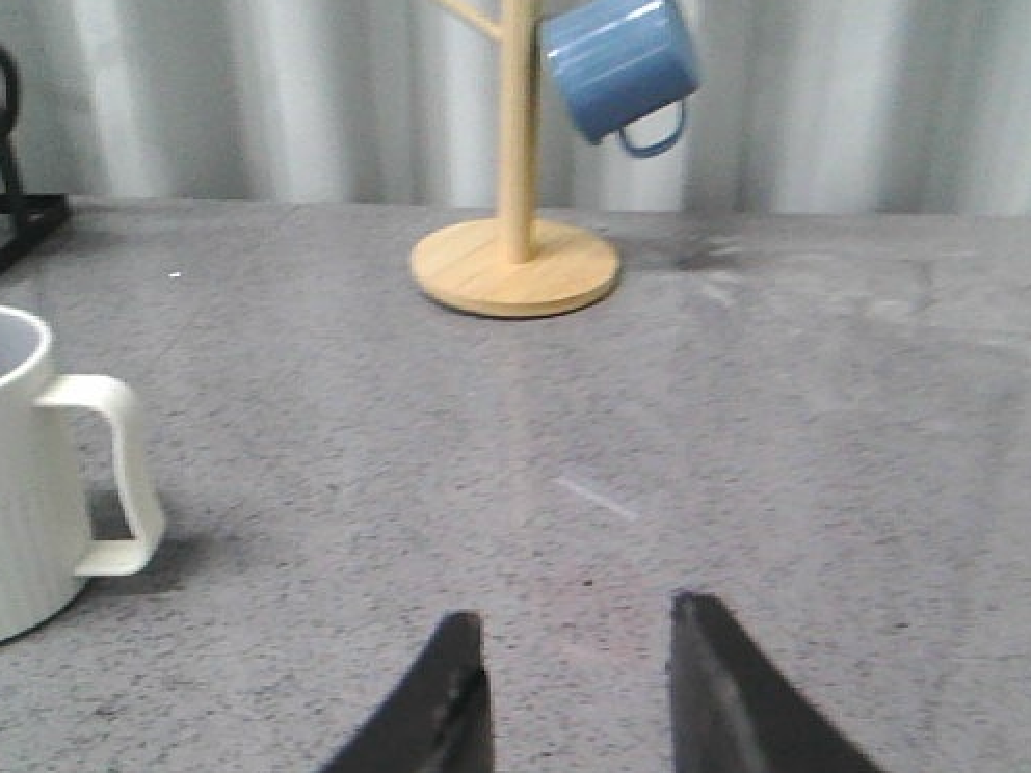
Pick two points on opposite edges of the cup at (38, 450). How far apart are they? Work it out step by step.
True span ≈ 10.7 cm
Endpoints: (38, 316), (38, 626)
Apparent span = 626 - 316 = 310 px
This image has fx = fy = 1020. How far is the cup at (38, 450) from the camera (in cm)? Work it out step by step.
Depth = focal length × true span / apparent span = 1020 × 10.7 / 310 = 35.2 cm
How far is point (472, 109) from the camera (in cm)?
70.6
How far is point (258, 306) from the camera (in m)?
0.59
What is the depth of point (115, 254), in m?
0.66
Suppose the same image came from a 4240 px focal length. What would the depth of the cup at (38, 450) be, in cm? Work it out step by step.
Depth = focal length × true span / apparent span = 4240 × 10.7 / 310 = 146.3 cm
